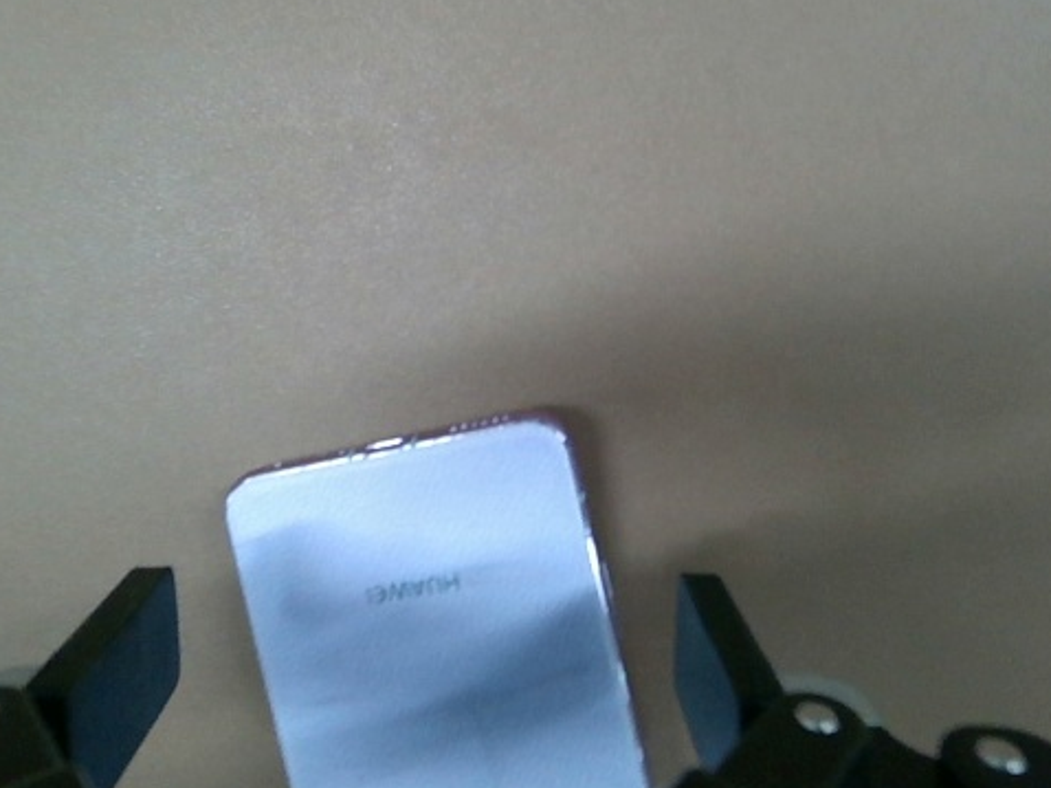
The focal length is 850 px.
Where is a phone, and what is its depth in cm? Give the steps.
Pixel: (425, 577)
Opposite edges: (265, 674), (610, 605)
Size in pixels = sqrt((610 - 265)^2 + (674 - 605)^2) = 352 px
True size: about 7.3 cm
Depth = focal length * true size / size in pixels = 850 * 7.3 / 352 = 17.6 cm
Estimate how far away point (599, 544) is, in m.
0.188
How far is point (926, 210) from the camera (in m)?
0.180
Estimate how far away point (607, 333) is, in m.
0.187
